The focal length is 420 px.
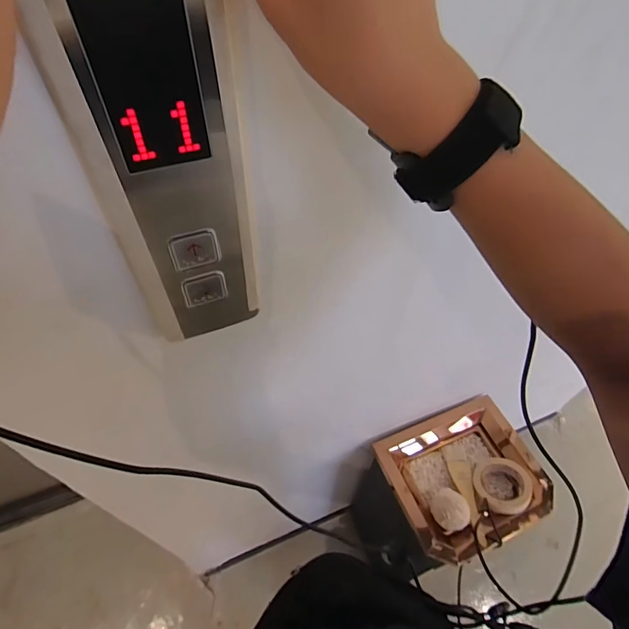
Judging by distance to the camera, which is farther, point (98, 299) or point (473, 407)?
point (473, 407)

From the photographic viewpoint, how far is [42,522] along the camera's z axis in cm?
134.0

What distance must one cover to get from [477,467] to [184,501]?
86.9 cm

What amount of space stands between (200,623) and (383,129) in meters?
1.519

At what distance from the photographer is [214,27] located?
0.210 m

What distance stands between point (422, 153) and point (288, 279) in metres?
0.228

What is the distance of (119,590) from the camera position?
1.247 metres

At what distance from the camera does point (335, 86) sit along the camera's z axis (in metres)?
0.184

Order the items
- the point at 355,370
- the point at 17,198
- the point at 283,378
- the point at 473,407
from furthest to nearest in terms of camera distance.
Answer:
the point at 473,407
the point at 355,370
the point at 283,378
the point at 17,198

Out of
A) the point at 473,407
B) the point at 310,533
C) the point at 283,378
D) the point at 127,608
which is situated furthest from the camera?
the point at 310,533

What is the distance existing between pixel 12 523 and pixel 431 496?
1312mm

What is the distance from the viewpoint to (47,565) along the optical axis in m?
1.285

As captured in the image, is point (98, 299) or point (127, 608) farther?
point (127, 608)

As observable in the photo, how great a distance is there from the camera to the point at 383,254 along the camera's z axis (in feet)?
1.400

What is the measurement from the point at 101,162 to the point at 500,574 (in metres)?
1.690

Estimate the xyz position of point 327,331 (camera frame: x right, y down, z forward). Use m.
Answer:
(0.016, 0.021, 0.524)

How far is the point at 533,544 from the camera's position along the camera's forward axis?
1.365 metres

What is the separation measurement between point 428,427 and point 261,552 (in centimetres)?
75.4

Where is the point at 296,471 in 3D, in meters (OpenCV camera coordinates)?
(-0.036, 0.323, 0.861)

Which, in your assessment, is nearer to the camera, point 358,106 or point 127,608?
point 358,106

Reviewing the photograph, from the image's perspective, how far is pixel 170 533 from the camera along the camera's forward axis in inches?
49.52

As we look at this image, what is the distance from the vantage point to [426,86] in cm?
17.6

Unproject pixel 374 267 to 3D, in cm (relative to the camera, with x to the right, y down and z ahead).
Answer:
(6.3, -4.9, 44.0)
